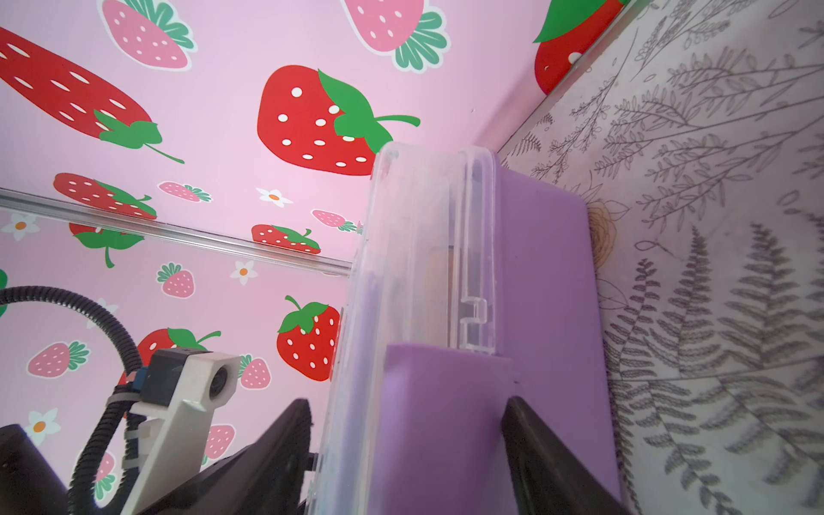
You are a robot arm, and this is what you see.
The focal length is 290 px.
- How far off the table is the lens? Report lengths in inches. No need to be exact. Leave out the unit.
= 5
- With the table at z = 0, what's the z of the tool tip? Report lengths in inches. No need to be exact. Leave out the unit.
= 4
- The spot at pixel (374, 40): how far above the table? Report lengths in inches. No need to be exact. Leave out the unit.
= 6
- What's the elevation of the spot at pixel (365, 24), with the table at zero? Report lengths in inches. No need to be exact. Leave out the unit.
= 6
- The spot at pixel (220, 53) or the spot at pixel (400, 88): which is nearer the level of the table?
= spot at pixel (400, 88)
